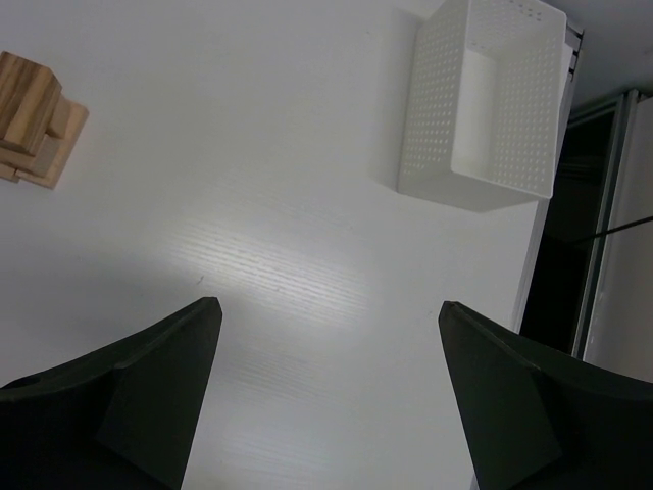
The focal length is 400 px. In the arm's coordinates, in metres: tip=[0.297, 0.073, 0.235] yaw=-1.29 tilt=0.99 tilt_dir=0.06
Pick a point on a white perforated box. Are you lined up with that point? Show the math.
White perforated box: at (485, 102)
Spot straight below the gripper: (246, 296)
Gap right in the picture ≈ 0.287 m
Gap up in the picture ≈ 0.236 m
Picture right, in the arm's axes = (cos(yaw), sin(yaw)) = (cos(-1.29), sin(-1.29)) = (0.277, -0.961)
Picture up, in the arm's axes = (-sin(yaw), cos(yaw)) = (0.961, 0.277)
Move = gap right * picture right + gap up * picture up = 0.287 * (0.277, -0.961) + 0.236 * (0.961, 0.277) = (0.306, -0.210) m
New position = tip + move = (0.297, 0.073) + (0.306, -0.210) = (0.603, -0.137) m
Distance to move = sqrt(0.306^2 + (-0.210)^2) = 0.371 m
Lined up (within 0.02 m)? 0.371 >= 0.02, so no
